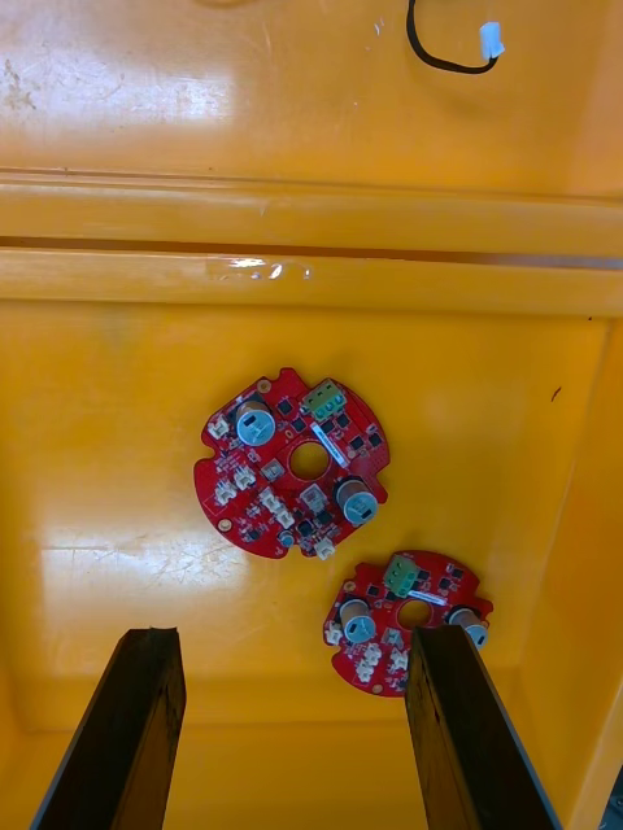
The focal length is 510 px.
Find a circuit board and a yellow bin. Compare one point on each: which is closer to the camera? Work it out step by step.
Circuit board: at (256, 494), depth ~ 23.7 cm
Yellow bin: at (162, 214), depth ~ 14.5 cm
Compare the depths: 14.5 < 23.7
Closer: yellow bin
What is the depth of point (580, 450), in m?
0.254
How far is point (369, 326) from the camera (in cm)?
22.6
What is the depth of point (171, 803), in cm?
28.6
